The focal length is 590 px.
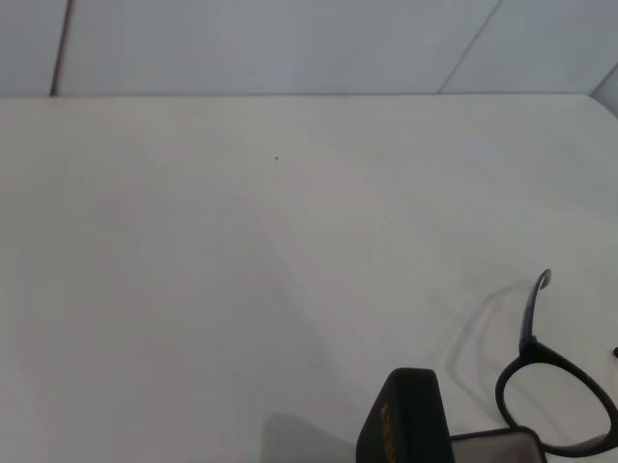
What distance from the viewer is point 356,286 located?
0.356 metres

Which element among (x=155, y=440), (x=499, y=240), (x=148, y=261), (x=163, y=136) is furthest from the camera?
(x=499, y=240)

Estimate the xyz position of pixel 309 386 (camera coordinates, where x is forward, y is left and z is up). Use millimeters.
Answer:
(292, -3, -75)

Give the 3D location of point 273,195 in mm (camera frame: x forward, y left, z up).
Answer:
(384, 19, 26)

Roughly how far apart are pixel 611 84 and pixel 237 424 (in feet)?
2.606

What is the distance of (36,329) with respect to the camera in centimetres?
25.3

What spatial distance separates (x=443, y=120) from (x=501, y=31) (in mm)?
105

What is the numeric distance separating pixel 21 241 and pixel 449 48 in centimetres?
42.0

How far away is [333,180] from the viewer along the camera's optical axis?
42.5cm

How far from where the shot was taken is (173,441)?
24.4 centimetres

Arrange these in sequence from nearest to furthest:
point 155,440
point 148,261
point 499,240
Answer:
point 155,440
point 148,261
point 499,240

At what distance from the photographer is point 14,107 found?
0.340 m

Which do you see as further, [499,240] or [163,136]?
[499,240]

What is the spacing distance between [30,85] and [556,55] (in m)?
0.589

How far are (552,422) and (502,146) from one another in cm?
31.8

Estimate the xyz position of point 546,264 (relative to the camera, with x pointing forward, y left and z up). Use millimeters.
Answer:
(466, -191, -24)

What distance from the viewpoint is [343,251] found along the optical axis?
374mm

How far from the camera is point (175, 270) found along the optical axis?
12.07 inches

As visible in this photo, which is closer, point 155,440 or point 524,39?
point 155,440

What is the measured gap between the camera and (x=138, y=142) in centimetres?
36.5

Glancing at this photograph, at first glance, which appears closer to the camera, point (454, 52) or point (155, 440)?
point (155, 440)

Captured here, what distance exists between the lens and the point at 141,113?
38.5 cm

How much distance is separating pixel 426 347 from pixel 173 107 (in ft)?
0.755
